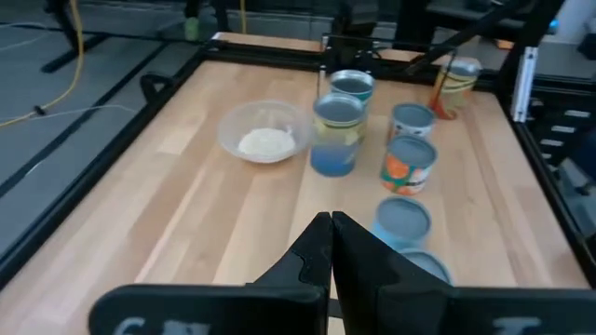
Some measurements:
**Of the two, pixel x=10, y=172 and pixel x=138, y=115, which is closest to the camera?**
pixel x=138, y=115

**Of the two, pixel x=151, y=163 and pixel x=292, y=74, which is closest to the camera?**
pixel x=151, y=163

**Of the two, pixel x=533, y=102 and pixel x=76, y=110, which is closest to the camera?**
pixel x=533, y=102

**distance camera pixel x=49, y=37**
2.844 metres

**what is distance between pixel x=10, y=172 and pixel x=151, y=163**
1.746 metres

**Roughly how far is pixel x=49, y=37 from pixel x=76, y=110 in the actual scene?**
1.444 metres

